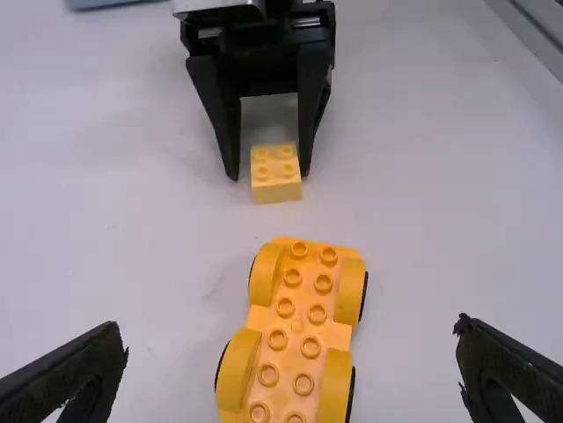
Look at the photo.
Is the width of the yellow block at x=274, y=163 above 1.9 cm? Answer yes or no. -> Yes.
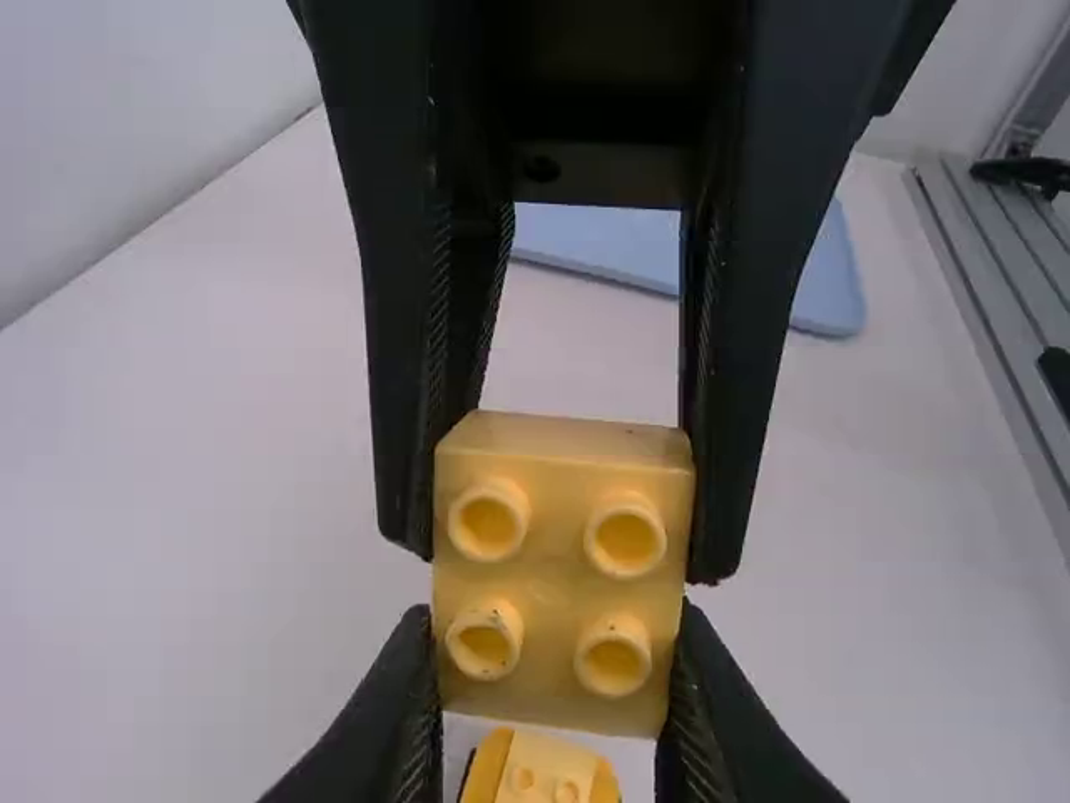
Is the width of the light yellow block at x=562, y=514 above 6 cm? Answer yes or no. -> No.
